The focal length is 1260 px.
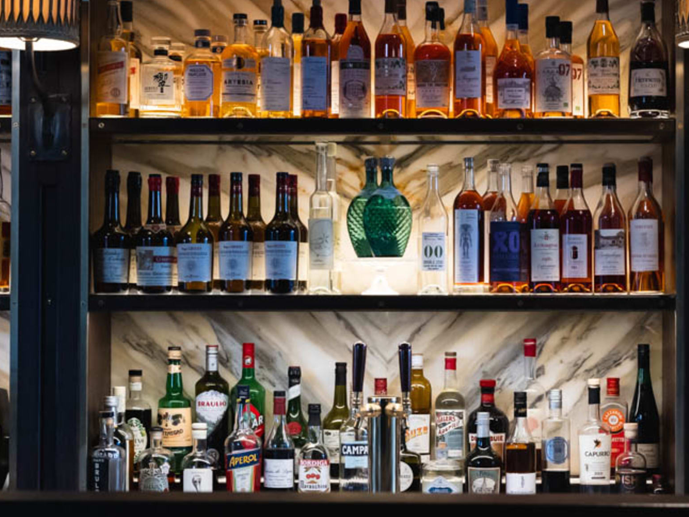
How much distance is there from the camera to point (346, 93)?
2.84 metres

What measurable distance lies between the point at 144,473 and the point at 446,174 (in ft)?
3.29

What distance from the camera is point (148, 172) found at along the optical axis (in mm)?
3105

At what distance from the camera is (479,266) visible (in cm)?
286

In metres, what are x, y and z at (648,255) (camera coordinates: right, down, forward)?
(0.68, -0.01, 2.79)

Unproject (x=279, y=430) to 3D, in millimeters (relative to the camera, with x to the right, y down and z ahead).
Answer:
(-148, 398, 2919)

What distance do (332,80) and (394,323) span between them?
2.04ft

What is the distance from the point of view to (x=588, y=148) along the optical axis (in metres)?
3.03

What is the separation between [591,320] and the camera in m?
3.04

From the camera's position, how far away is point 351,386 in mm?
3071

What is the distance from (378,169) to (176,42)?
23.5 inches

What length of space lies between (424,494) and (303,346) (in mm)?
1859

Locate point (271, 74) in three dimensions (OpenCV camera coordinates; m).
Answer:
(-0.16, -0.41, 2.85)

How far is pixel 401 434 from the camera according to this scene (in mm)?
2898

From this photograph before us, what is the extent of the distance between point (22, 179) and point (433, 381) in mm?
1085

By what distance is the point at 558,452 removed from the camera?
2925 mm

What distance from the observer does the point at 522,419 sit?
2934 millimetres

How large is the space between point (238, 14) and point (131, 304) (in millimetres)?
750
